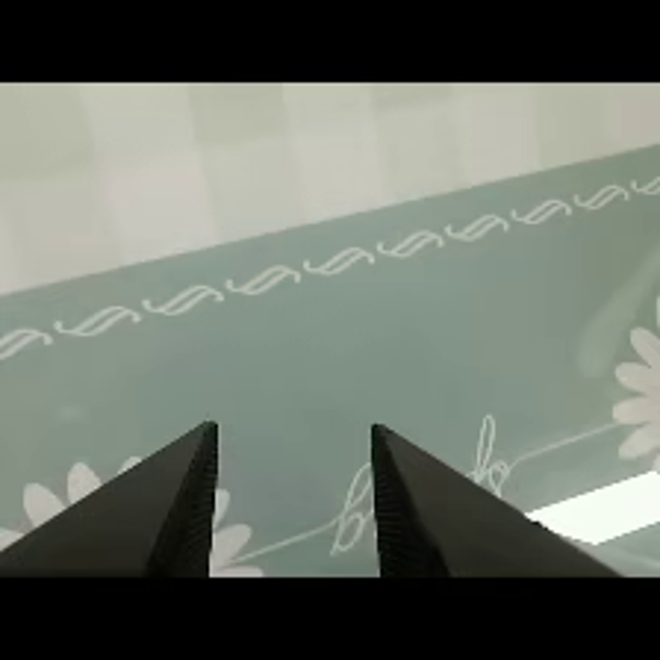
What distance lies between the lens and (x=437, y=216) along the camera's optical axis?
326 mm

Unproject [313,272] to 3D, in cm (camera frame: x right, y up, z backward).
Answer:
(0.3, 3.0, -31.1)

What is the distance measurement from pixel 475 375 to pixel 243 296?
0.399 ft

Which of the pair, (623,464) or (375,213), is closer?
(375,213)

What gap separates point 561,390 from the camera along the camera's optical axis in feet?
1.178

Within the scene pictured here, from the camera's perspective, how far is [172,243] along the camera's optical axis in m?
0.291

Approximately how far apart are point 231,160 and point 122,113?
0.046m

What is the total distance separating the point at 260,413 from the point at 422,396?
0.259 ft

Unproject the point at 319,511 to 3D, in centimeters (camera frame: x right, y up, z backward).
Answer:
(0.6, -7.8, -32.6)

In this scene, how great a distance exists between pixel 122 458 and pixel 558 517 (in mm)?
224

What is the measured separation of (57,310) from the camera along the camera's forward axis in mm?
280

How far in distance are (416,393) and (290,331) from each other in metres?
0.070

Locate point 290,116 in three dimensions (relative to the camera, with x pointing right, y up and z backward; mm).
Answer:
(-7, 95, -299)

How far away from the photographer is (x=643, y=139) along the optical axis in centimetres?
35.6

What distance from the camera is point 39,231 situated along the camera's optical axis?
274mm

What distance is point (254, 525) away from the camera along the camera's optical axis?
317 millimetres

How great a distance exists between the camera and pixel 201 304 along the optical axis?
298 mm

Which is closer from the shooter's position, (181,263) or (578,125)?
(181,263)

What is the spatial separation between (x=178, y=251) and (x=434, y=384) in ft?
0.442

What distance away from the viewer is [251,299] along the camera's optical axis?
304mm

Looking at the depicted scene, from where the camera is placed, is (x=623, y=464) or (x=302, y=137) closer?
(x=302, y=137)
